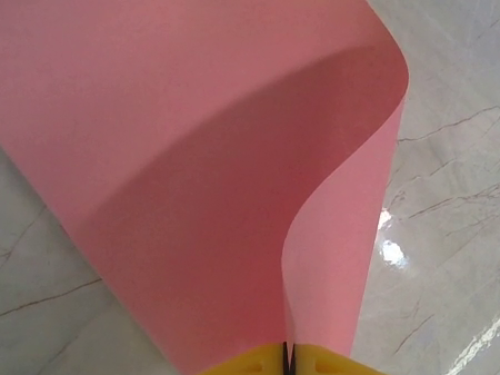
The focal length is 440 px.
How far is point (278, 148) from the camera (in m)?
0.12
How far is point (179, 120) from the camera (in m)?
0.11
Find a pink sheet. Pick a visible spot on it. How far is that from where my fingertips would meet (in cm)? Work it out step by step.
Where the fingertips would meet: pixel (290, 369), depth ≈ 9.3 cm
Pink sheet: pixel (200, 121), depth ≈ 11.0 cm
Forward = object depth - fingertip depth = 11.0 - 9.3 = 1.7 cm
Right of the fingertips ≈ -2.3 cm
Down from the fingertips ≈ -5.6 cm
Distance = √(forward² + right² + down²) = √(1.7² + (-2.3)² + (-5.6)²) = 6.3 cm
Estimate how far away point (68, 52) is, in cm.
9.8
